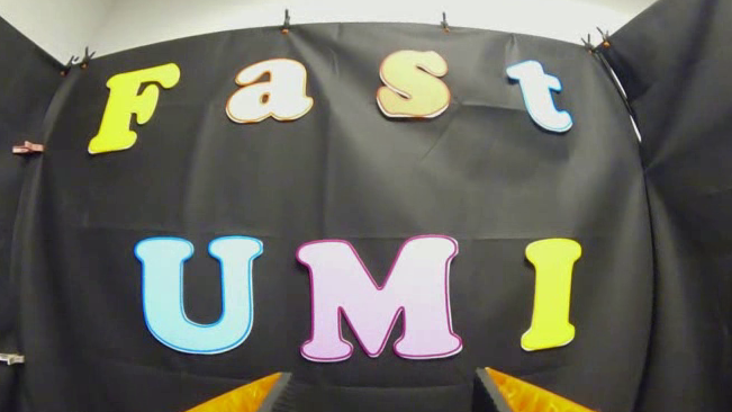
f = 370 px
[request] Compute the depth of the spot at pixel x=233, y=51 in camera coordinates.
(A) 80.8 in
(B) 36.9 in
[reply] (B)
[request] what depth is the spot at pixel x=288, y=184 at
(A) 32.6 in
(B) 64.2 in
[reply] (A)
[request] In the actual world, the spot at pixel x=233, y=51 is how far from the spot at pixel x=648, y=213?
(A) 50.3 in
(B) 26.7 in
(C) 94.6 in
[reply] (A)
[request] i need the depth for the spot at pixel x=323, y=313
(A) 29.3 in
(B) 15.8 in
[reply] (A)
